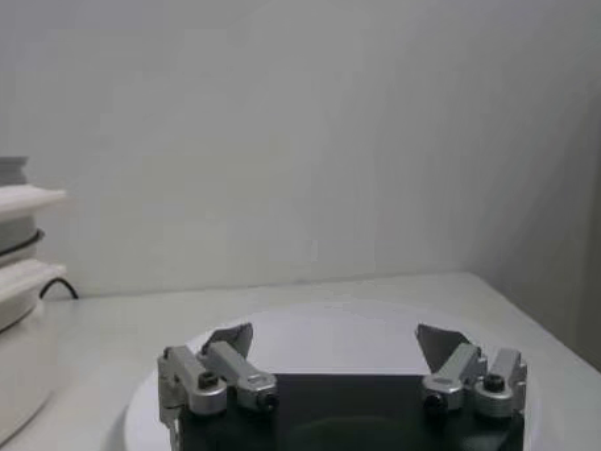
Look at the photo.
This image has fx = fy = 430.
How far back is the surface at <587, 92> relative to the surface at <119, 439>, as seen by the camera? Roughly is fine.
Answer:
Around 11 in
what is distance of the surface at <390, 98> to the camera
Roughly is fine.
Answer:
Around 25 in
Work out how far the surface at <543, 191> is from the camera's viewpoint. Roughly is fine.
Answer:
Around 26 in
